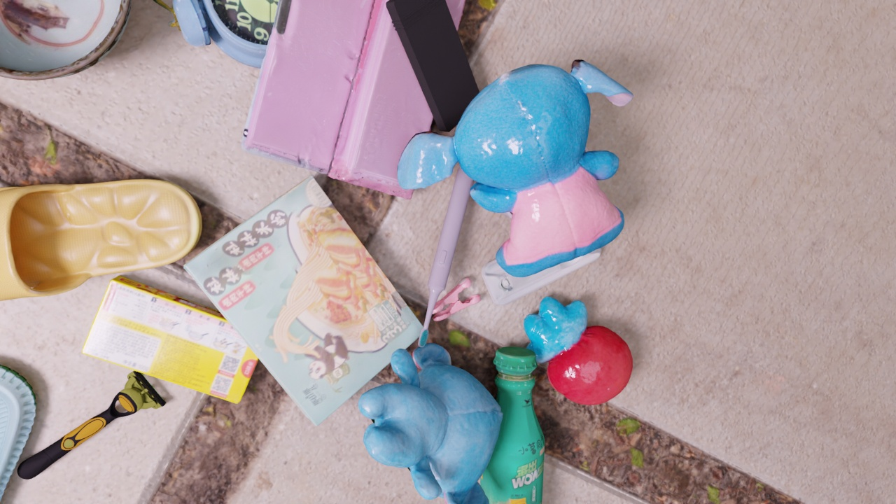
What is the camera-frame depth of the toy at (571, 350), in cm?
69.9
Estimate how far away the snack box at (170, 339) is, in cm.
61.7
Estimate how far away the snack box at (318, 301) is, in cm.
62.0
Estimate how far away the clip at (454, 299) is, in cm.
67.7
